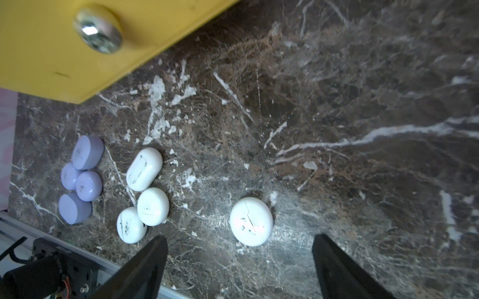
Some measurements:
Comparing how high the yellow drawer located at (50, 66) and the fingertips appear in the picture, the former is higher.
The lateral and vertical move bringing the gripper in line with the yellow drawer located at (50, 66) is 5.4 in left and 3.3 in up.
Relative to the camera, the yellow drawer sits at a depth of 4.8 in.
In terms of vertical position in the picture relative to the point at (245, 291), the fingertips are further up.
